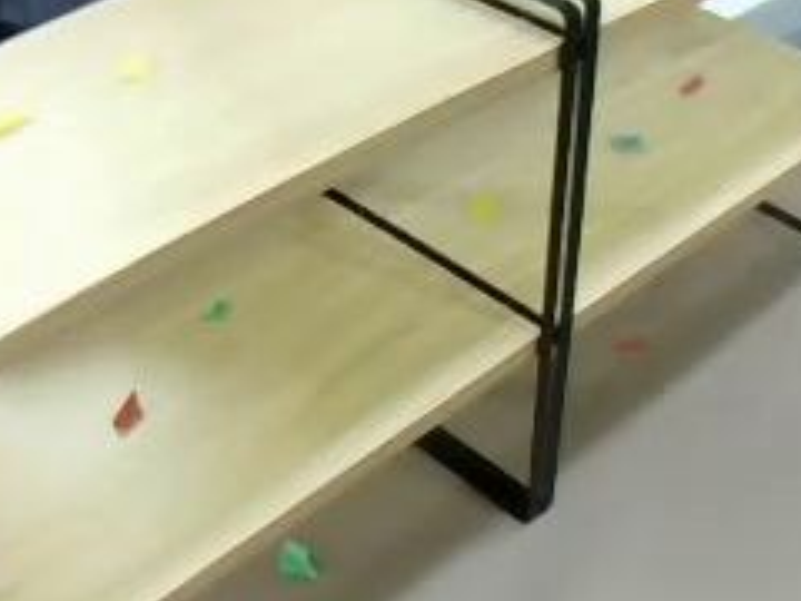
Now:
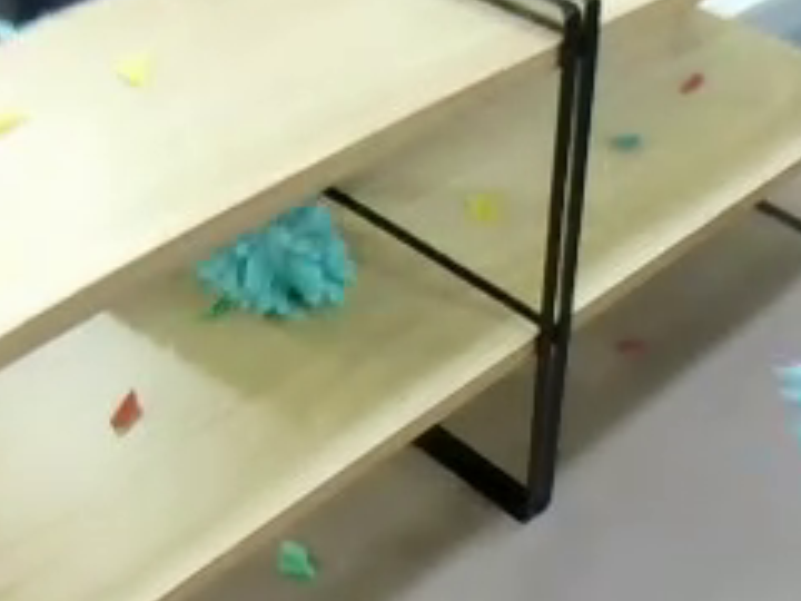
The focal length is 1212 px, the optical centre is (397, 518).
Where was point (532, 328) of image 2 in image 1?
[533, 330]
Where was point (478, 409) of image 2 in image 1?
[480, 410]
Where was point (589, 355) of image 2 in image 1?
[590, 356]
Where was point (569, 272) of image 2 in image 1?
[570, 273]
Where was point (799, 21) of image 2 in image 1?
[800, 23]
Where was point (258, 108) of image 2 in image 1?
[260, 110]
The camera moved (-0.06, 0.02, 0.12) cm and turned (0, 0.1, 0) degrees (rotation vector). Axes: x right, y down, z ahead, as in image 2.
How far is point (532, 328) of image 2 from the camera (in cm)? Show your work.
In image 1: (533, 330)
Lens distortion: small
Corrected for the turn = (533, 330) rotated by (0, -0.1, 0) degrees = (531, 330)
Disparity in y = 330 − 328 = 2 px, too small to triangulate
Depth ≈ 66.3 cm
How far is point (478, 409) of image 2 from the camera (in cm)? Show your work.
In image 1: (480, 410)
Lens distortion: small
Corrected for the turn = (480, 410) rotated by (0, -0.1, 0) degrees = (478, 410)
Disparity in y = 410 − 409 = 1 px, too small to triangulate
Depth ≈ 84.6 cm
